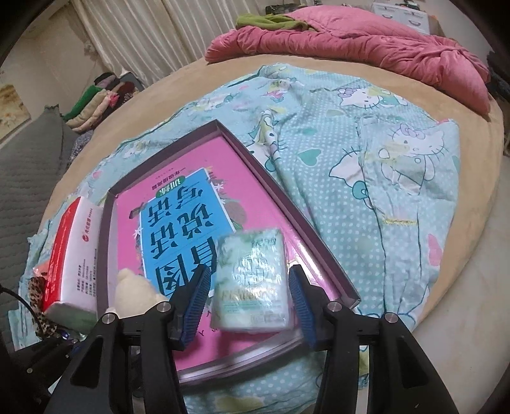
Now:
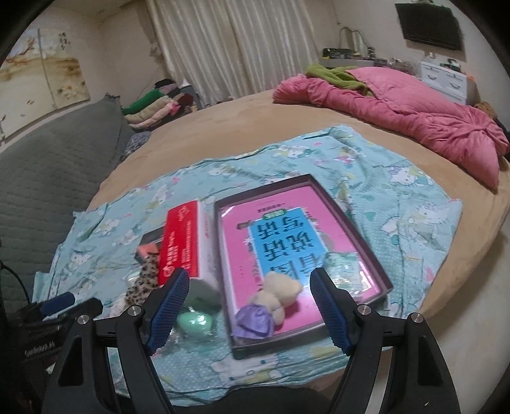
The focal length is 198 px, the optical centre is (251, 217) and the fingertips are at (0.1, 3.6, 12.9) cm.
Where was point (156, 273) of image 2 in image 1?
[37, 300]
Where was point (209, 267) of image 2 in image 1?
[81, 281]
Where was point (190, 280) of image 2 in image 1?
[53, 306]
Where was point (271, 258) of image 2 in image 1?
[157, 254]
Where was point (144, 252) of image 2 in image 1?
[38, 274]
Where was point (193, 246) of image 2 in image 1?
[62, 259]
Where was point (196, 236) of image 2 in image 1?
[66, 244]
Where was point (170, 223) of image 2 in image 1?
[58, 232]
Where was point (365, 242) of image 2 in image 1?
[295, 205]
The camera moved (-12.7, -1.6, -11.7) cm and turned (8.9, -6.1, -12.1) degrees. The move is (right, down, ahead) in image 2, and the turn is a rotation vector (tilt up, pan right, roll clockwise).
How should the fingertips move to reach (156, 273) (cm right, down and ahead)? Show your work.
Match in image 1: (37, 300)
Lens distortion: too large to triangulate
Estimated depth ≈ 24.0 cm
Right of the camera ≈ -13.0 cm
Down from the camera ≈ 7.7 cm
From the fingertips = (right, down, depth) - fingertips = (-13.0, 7.7, 24.0) - (0.1, 3.6, 12.9) = (-13.1, 4.1, 11.1) cm
Between the fingers? no
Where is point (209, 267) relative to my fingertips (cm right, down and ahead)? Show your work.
Match in image 1: (81, 281)
Lens distortion: too large to triangulate
Estimated depth ≈ 27.9 cm
Right of the camera ≈ -6.1 cm
Down from the camera ≈ 7.2 cm
From the fingertips = (right, down, depth) - fingertips = (-6.1, 7.2, 27.9) - (0.1, 3.6, 12.9) = (-6.2, 3.6, 15.0) cm
Between the fingers? no
